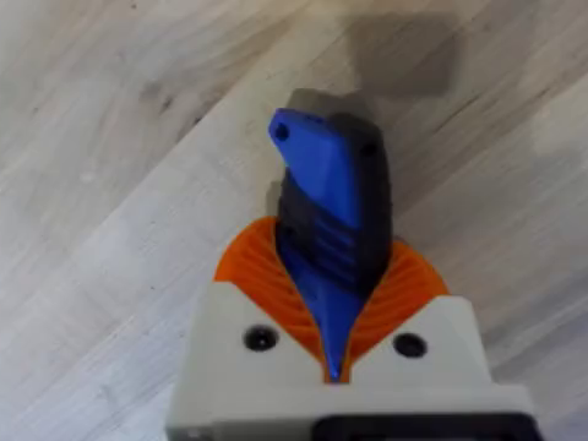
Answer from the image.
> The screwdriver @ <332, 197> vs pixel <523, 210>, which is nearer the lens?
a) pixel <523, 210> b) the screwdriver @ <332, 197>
b) the screwdriver @ <332, 197>
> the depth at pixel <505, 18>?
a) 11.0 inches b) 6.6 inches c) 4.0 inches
b) 6.6 inches
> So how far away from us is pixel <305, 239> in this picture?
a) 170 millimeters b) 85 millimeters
a) 170 millimeters
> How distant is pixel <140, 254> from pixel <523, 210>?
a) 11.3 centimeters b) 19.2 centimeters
b) 19.2 centimeters
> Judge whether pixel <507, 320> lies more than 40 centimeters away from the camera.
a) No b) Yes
a) No
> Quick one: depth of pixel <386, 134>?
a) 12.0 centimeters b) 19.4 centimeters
b) 19.4 centimeters
